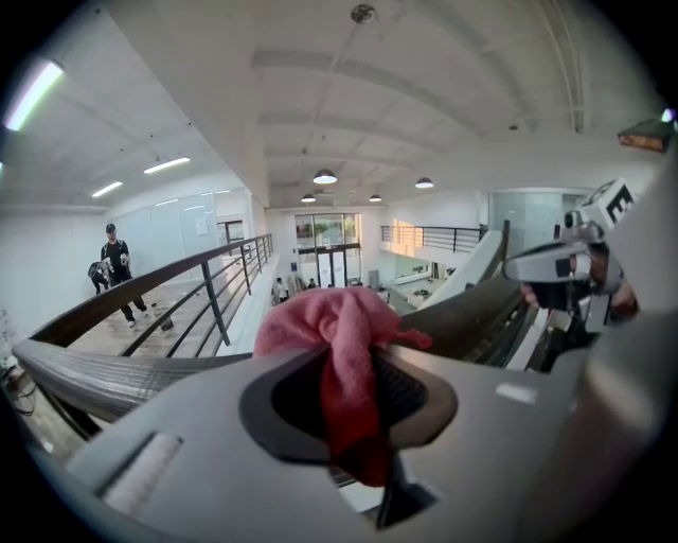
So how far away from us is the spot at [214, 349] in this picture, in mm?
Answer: 980 mm or so.
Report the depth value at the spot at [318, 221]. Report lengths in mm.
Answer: Looks like 7711 mm.
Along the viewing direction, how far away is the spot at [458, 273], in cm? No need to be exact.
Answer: The camera is 260 cm from the spot at [458, 273].
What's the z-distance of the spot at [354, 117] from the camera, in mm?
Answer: 2895 mm or so.
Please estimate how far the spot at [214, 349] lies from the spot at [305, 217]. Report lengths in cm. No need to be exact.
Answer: Approximately 706 cm.
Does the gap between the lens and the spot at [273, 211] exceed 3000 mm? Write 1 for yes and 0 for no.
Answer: 1
